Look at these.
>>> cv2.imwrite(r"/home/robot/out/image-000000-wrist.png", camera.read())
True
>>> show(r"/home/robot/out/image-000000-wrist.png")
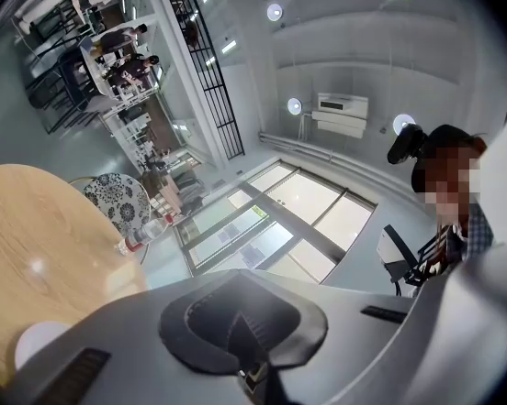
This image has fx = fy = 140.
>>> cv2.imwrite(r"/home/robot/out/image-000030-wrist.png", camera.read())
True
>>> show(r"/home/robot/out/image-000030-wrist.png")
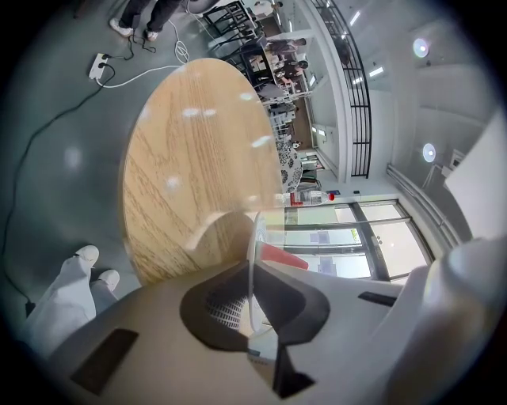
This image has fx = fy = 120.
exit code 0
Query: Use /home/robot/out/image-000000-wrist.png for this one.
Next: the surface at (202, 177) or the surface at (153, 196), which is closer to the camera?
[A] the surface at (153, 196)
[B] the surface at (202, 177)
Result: A
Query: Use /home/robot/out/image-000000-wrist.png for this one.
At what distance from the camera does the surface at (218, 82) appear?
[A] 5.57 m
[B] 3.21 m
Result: B
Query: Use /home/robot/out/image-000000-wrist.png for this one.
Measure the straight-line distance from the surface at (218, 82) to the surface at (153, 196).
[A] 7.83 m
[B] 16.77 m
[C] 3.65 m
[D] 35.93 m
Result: C
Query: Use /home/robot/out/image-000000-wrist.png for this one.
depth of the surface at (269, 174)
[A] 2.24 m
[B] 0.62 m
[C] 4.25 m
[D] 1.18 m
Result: C
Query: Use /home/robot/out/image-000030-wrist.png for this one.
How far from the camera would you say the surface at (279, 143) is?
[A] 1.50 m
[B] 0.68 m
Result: B
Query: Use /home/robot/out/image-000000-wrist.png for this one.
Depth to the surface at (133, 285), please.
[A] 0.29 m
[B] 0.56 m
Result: A
